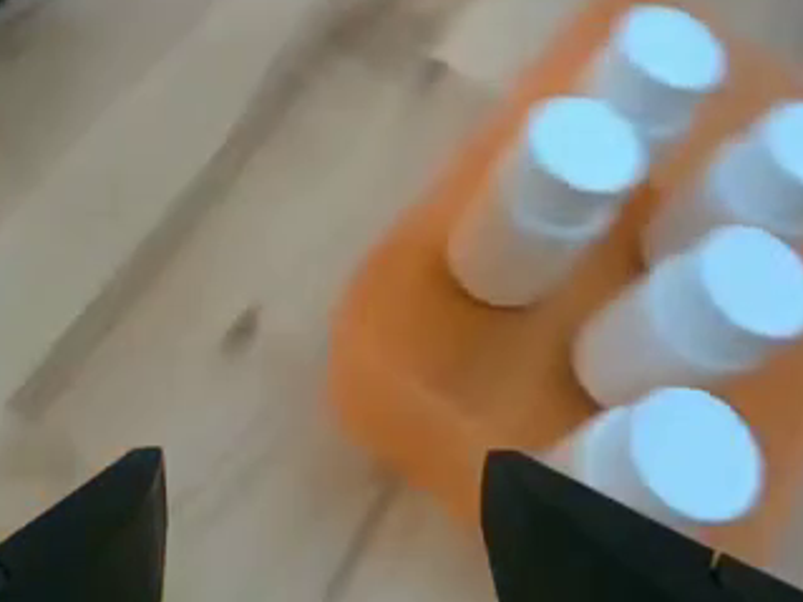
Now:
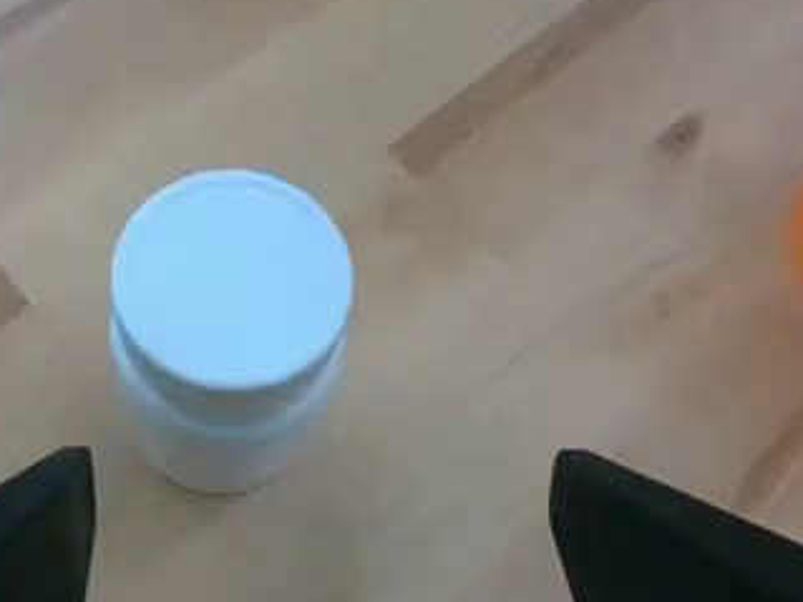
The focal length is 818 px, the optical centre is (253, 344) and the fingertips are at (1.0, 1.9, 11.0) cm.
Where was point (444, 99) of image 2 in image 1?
[48, 346]
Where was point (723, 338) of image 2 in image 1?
[292, 493]
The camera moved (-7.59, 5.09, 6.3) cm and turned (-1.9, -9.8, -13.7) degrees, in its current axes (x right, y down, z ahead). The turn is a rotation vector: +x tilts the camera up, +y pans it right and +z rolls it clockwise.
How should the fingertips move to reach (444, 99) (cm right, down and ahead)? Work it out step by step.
Match in image 1: (48, 346)
Lens distortion: small
With the camera's turn undone = (48, 346) rotated by (1.9, 9.8, 13.7) degrees = (199, 288)
Shift in x = 199 − 444 = -245 px
Pixels from centre = 199 − 253 = -54 px
Depth = (focal length × move right − pixels from centre × move ahead) / shift = (818 × (-7.59) − (-54) × 6.3) / (-245) = (-6208.62 − (-340.2)) / (-245) = -5868.42 / (-245) = 24.0 cm
Right of the camera = (x − centre x) × depth / focal length = (444 − 253) × 24.0 / 818 = 5.6 cm
Down from the camera = (y − centre y) × depth / focal length = (99 − 344) × 24.0 / 818 = -7.2 cm
From the fingertips = (right, down, depth) − fingertips = (5.6, -7.2, 24.0) − (1.0, 1.9, 11.0) = (4.6, -9.1, 13.0) cm
Between the fingers? no
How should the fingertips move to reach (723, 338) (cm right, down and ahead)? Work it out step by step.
Match in image 1: (292, 493)
Lens distortion: small
With the camera's turn undone = (292, 493) rotated by (1.9, 9.8, 13.7) degrees = (399, 490)
Shift in x = 399 − 723 = -324 px
Pixels from centre = 399 − 253 = 146 px
Depth = (focal length × move right − pixels from centre × move ahead) / shift = (818 × (-7.59) − 146 × 6.3) / (-324) = (-6208.62 − 919.8) / (-324) = -7128.42 / (-324) = 22.0 cm
Right of the camera ≈ 12.8 cm
Down from the camera ≈ -0.1 cm
From the fingertips = (right, down, depth) − fingertips = (12.8, -0.1, 22.0) − (1.0, 1.9, 11.0) = (11.8, -2.0, 11.0) cm
Between the fingers? no
